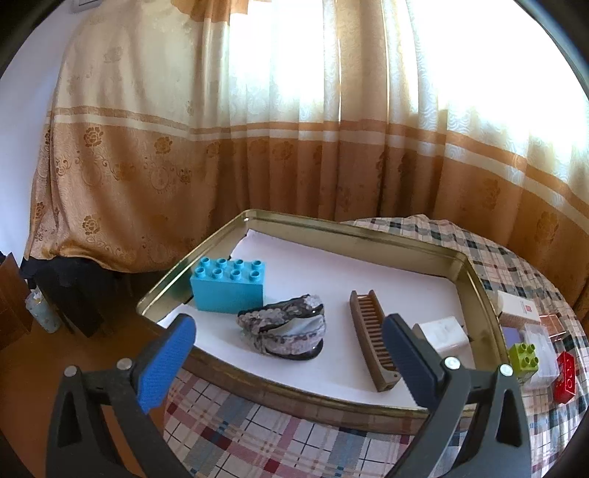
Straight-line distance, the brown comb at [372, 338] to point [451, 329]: 7.6 cm.
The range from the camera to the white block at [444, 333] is 14.6 cm.
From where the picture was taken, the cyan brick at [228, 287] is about 17.6 cm away.
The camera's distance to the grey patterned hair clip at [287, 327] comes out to 14.2 cm.
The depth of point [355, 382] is 13.9 cm.
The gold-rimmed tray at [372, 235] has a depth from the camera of 25.0 cm.
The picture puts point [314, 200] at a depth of 76.2 cm.
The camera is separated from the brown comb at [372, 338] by 15.7 cm.
